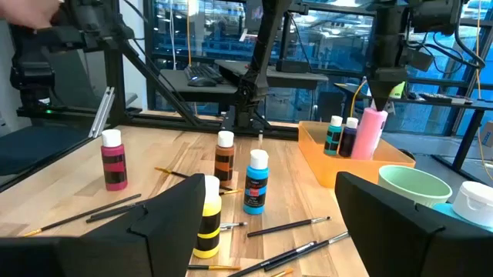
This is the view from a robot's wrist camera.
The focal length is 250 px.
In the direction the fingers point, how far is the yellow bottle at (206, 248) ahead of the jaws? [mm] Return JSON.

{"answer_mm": 136}

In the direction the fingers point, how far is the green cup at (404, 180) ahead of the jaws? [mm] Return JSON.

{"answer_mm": 213}

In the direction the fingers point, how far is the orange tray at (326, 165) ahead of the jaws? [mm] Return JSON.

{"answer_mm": 329}

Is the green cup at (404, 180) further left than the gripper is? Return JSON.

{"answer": false}

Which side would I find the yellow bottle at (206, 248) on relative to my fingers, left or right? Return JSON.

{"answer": "left"}

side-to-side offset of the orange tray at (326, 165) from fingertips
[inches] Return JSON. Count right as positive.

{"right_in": 5.2}

